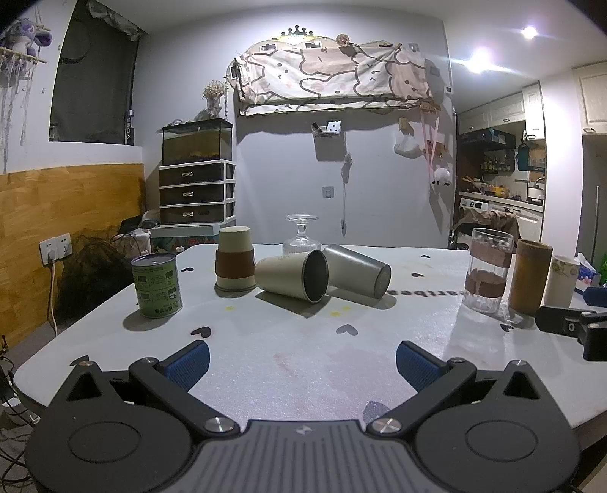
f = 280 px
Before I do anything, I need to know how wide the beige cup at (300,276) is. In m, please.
0.065 m
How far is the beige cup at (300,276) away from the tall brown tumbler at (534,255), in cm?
38.8 cm
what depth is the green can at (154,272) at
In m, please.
0.362 m
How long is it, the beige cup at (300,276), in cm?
11.5 cm
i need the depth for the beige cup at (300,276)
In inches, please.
15.9 in
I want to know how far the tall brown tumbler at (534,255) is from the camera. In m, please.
0.348 m
